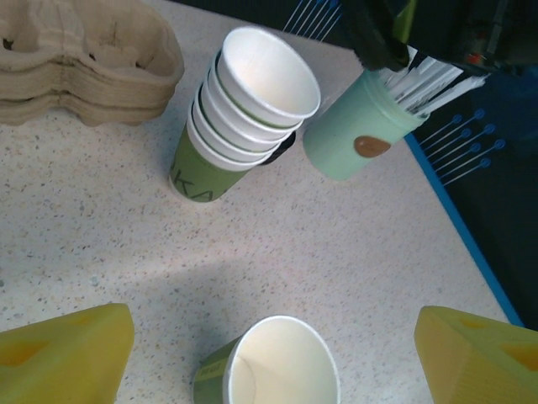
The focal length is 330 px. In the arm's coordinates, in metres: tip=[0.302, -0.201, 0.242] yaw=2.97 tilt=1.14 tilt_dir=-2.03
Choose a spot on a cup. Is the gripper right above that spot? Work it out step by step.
Cup: pixel (281, 362)
Spot straight below the gripper: (122, 380)
Gap right in the image ≈ 0.114 m
Gap up in the image ≈ 0.018 m
Image right, in the arm's axes = (cos(yaw), sin(yaw)) = (cos(2.97), sin(2.97)) = (-0.985, 0.171)
Image up, in the arm's axes = (-sin(yaw), cos(yaw)) = (-0.171, -0.985)
Move = gap right × image right + gap up × image up = 0.114 × (-0.985, 0.171) + 0.018 × (-0.171, -0.985) = (-0.115, 0.002) m
Target = tip + move = (0.302, -0.201) + (-0.115, 0.002) = (0.187, -0.199) m
Length of the move = √((-0.115)² + 0.002²) = 0.115 m
Lined up (within 0.02 m)? 0.115 ≥ 0.02, so no
